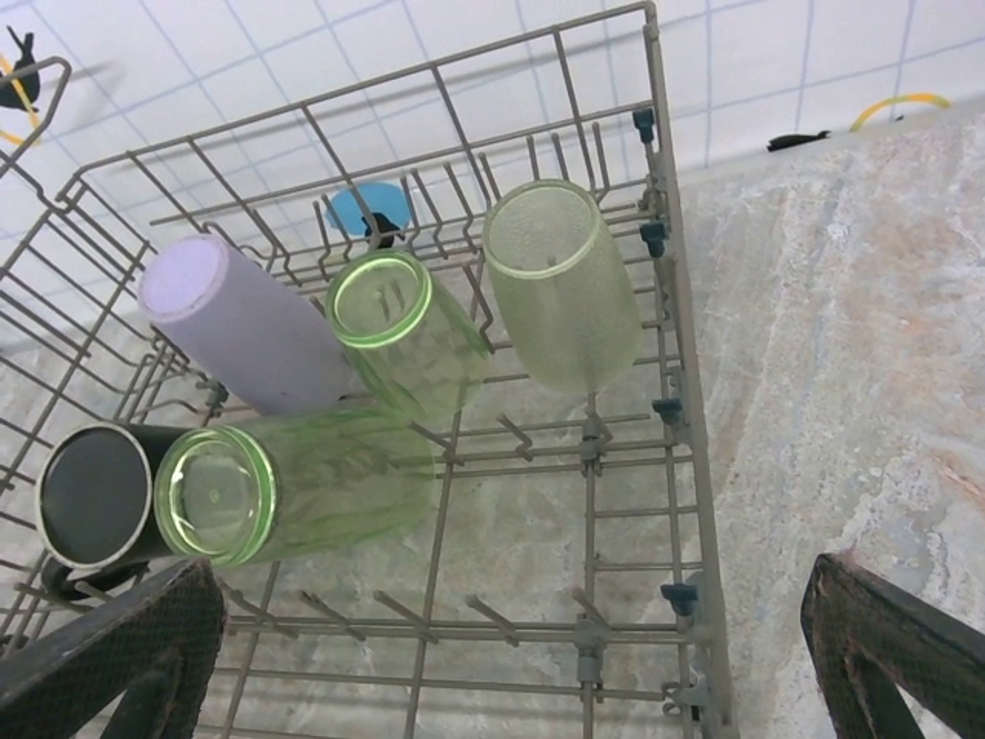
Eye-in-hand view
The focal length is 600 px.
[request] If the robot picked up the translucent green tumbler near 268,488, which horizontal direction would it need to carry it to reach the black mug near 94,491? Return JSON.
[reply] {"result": "left"}
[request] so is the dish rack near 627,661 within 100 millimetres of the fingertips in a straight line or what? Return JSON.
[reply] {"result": false}
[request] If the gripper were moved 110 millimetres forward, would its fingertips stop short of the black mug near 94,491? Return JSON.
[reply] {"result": true}
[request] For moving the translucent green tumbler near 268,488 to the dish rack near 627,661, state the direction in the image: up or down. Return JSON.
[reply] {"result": "down"}
